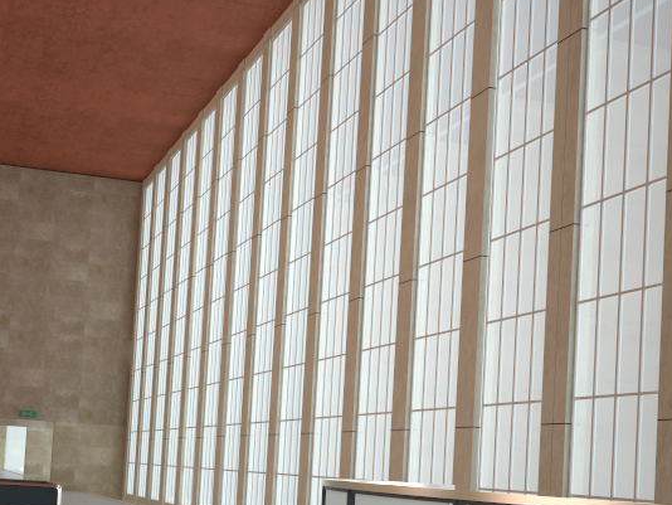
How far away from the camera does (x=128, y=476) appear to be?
2303 inches

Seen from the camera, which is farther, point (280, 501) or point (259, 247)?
point (259, 247)

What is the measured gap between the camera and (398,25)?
29.5m

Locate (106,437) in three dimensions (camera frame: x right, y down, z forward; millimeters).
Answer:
(-12510, 10011, 59408)

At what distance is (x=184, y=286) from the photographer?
164 feet

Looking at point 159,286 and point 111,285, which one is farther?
point 111,285

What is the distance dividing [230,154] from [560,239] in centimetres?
2567

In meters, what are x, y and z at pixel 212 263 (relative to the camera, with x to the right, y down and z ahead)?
(-5.02, 0.45, 45.25)

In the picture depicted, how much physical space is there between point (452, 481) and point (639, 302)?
665 cm

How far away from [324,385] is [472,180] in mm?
9520

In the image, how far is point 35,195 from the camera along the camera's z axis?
2375 inches

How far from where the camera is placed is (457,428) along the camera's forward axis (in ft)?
76.3

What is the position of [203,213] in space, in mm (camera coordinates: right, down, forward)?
(-5698, -1670, 48104)

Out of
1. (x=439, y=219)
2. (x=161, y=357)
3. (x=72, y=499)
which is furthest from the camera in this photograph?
(x=161, y=357)

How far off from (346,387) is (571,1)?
39.4ft

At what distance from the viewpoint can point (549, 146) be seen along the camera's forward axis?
21671 mm

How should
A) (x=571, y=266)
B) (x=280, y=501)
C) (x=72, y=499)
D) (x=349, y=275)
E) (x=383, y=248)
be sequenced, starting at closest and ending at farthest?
(x=571, y=266) < (x=383, y=248) < (x=349, y=275) < (x=280, y=501) < (x=72, y=499)

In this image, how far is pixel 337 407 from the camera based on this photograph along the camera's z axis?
30210mm

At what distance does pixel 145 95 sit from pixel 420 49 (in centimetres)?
2292

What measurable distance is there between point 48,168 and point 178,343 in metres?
15.7

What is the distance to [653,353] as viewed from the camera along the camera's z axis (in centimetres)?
1779

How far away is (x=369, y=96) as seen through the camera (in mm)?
30468

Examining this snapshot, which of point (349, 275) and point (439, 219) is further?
point (349, 275)
